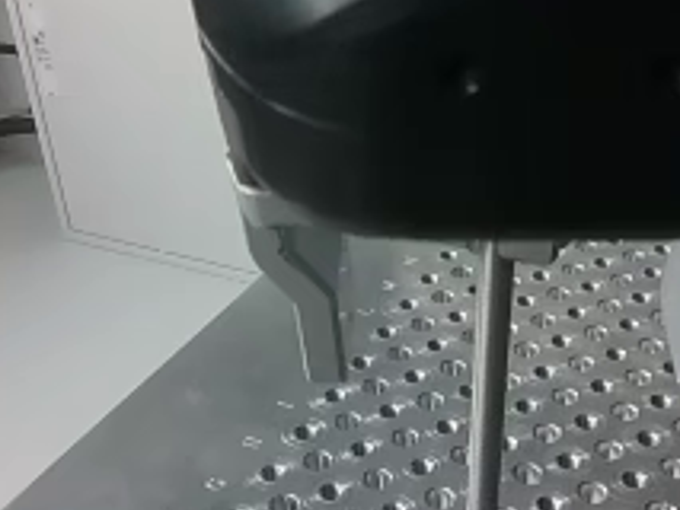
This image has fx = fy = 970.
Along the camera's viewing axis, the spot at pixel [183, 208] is 1654 mm out.
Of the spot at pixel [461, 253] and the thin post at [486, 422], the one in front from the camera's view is the thin post at [486, 422].
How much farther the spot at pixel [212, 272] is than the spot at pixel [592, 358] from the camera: 1367 mm.
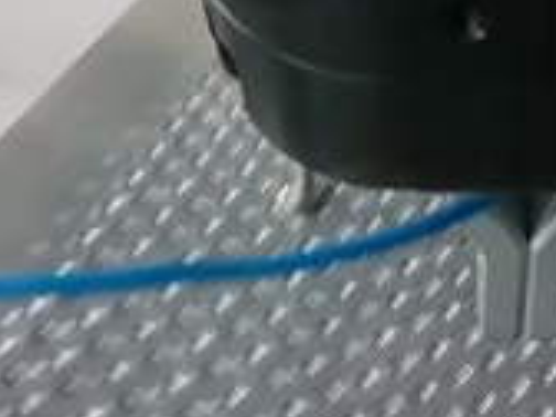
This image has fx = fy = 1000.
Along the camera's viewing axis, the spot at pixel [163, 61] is 502 mm out.
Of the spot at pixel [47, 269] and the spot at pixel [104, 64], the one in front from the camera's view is the spot at pixel [47, 269].
